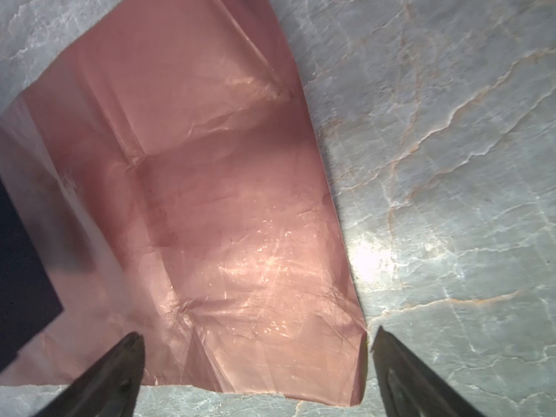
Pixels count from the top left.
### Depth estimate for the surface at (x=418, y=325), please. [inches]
6.5

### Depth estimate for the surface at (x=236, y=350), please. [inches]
8.1

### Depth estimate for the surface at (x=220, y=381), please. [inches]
8.6

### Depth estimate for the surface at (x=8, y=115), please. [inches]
7.8

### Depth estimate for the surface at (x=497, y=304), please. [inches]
5.9

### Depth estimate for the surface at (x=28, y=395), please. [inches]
12.6

